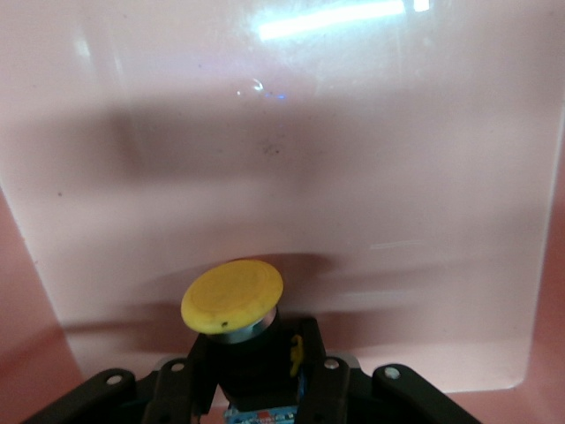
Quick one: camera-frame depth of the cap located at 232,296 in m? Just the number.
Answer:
0.128
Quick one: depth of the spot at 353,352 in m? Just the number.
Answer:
0.162
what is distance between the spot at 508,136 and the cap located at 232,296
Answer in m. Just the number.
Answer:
0.116
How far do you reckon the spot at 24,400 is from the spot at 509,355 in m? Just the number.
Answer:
0.219
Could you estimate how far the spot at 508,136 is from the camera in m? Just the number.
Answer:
0.122
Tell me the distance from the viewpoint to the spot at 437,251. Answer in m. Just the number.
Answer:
0.140
